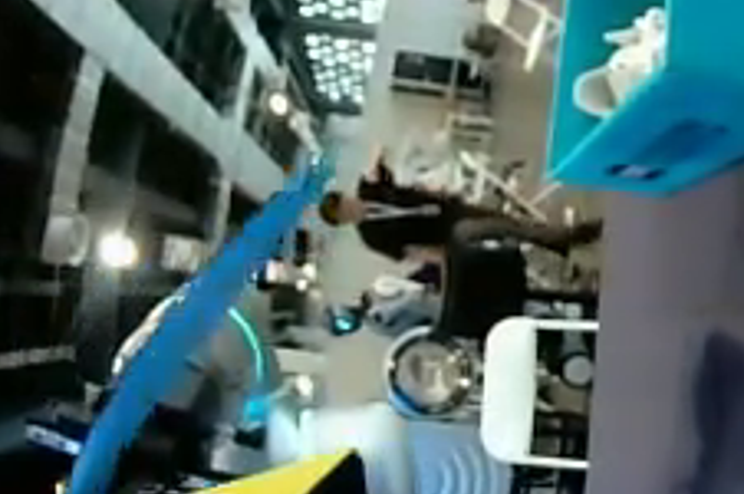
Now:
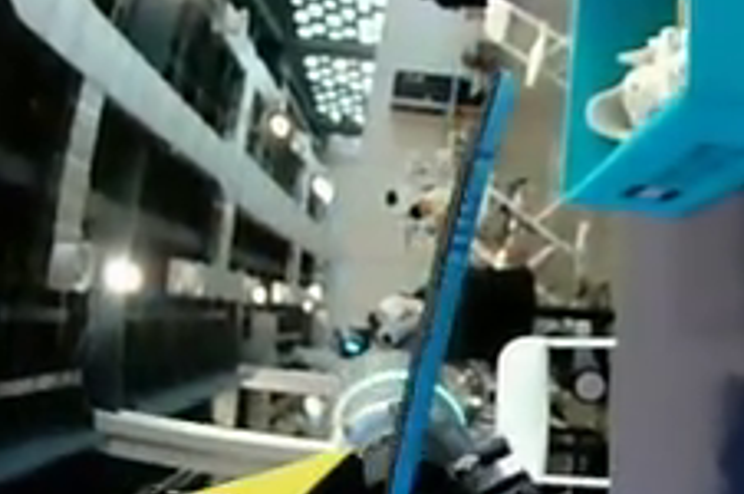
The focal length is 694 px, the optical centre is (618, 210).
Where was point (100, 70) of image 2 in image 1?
[101, 45]
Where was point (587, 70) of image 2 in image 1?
[576, 50]
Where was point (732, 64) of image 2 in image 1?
[712, 43]
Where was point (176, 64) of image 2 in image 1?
[177, 39]
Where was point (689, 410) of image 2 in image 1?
[666, 388]
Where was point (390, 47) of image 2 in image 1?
[391, 28]
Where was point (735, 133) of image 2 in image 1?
[715, 112]
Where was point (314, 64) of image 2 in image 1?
[315, 42]
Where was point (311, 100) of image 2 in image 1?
[310, 79]
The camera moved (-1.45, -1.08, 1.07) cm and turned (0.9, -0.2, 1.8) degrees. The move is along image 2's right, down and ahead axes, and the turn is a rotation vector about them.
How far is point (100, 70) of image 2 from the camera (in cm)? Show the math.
Same point in image 1: (101, 45)
Lens distortion: too large to triangulate
Estimated depth ~ 521.1 cm
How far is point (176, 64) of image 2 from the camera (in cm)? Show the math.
Same point in image 1: (177, 39)
Lens distortion: too large to triangulate
Estimated depth ~ 656.8 cm
